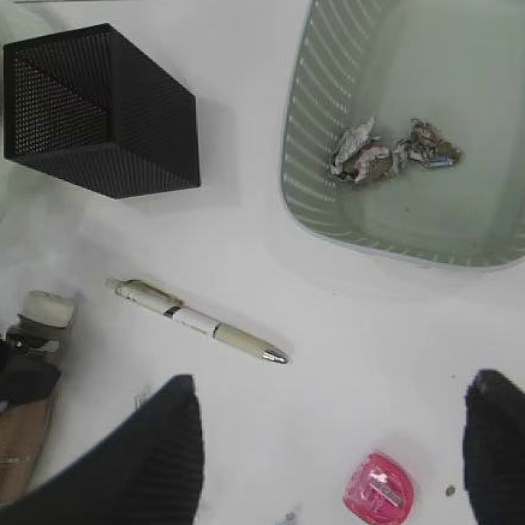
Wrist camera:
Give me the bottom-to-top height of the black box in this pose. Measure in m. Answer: 0.108
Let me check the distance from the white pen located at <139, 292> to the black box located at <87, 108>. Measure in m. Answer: 0.137
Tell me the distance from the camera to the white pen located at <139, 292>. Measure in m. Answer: 0.427
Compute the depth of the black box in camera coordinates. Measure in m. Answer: 0.426
